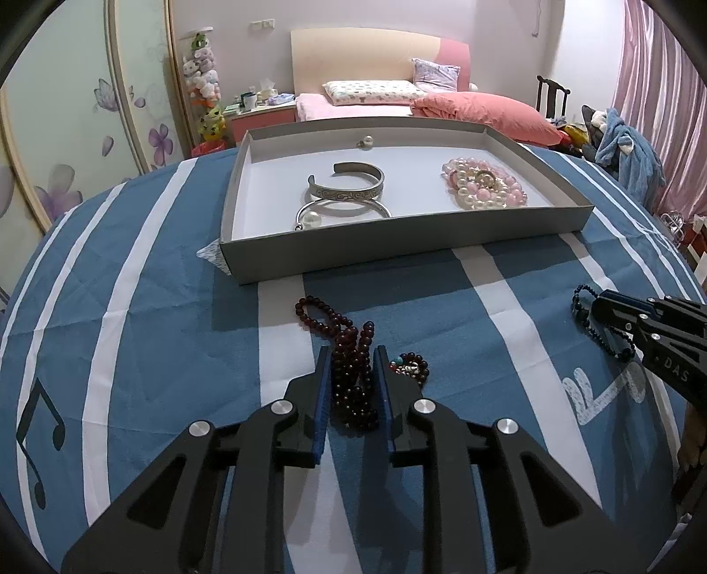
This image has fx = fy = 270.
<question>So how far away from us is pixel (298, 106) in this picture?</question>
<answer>1484 mm.</answer>
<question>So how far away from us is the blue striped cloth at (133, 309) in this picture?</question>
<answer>142 mm.</answer>
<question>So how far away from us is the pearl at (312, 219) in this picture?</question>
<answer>186 mm.</answer>
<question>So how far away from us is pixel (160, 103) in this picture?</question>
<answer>1090 mm.</answer>
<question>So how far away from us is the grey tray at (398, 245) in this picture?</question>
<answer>161 mm.</answer>
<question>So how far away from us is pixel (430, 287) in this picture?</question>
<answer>158 mm.</answer>
